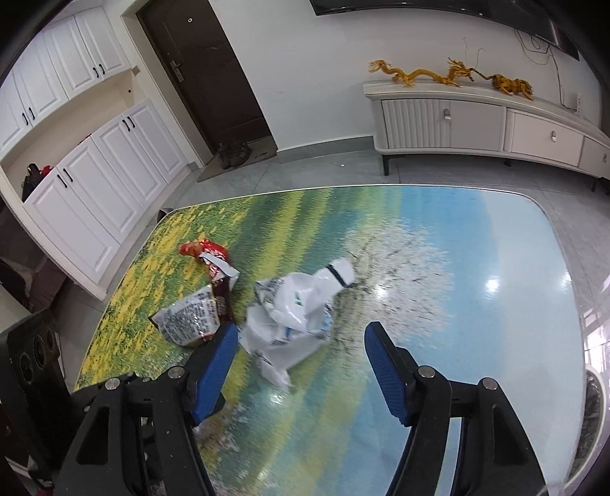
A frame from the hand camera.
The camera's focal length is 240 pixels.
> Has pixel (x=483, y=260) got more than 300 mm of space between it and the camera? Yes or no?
No.
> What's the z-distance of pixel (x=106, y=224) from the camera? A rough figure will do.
Looks like 1247 mm.
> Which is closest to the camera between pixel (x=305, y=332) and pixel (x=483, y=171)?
Should be pixel (x=305, y=332).
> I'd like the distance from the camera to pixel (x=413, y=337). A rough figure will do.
It's roughly 137 mm from the lens.
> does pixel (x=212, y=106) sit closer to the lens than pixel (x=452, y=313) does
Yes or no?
No.
